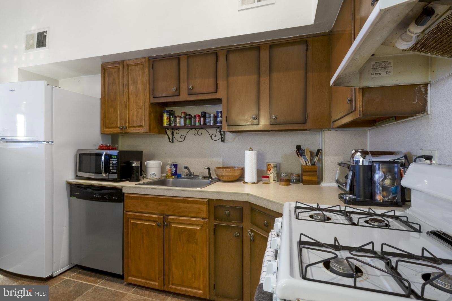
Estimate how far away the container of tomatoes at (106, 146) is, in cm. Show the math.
Edges: (94, 145), (117, 145)
Real size ≈ 27.0 cm
Size in pixels = 117 − 94 = 23 px
Focal length ≈ 210 px
Depth = focal length × real size / size in pixels = 210 × 27.0 / 23 = 246.5 cm
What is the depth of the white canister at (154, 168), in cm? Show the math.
Edges: (153, 160), (153, 179)
Real size ≈ 21.2 cm
Size in pixels = 179 − 160 = 19 px
Depth = focal length × real size / size in pixels = 210 × 21.2 / 19 = 234.3 cm
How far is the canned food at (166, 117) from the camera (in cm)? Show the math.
Edges: (166, 109), (166, 126)
Real size ≈ 19.1 cm
Size in pixels = 126 − 109 = 17 px
Depth = focal length × real size / size in pixels = 210 × 19.1 / 17 = 235.9 cm
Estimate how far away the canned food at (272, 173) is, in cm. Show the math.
Edges: (272, 162), (272, 182)
Real size ≈ 19.8 cm
Size in pixels = 182 − 162 = 20 px
Depth = focal length × real size / size in pixels = 210 × 19.8 / 20 = 207.9 cm
